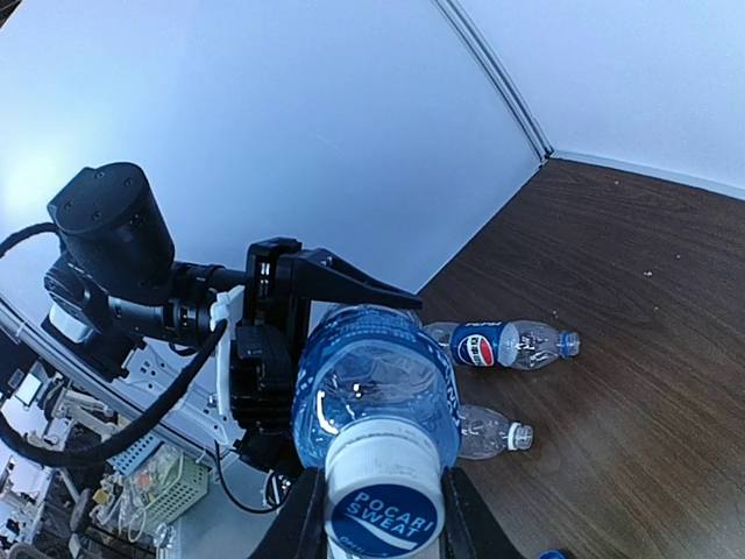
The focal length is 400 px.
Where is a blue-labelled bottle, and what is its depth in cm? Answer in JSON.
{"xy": [520, 344], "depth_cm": 45.4}
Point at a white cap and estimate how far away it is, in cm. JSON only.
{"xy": [384, 497], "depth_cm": 7.9}
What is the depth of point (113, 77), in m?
0.492
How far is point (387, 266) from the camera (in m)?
0.769
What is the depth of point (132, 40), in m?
0.480
